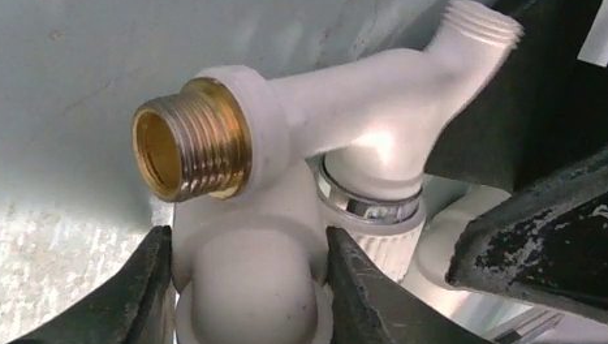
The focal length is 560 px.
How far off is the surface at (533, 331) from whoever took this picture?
66.0cm
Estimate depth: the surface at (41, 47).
10.1cm
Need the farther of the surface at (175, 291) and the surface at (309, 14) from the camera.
the surface at (309, 14)
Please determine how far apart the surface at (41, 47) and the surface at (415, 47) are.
11.9cm
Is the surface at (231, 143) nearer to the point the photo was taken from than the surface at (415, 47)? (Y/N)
Y
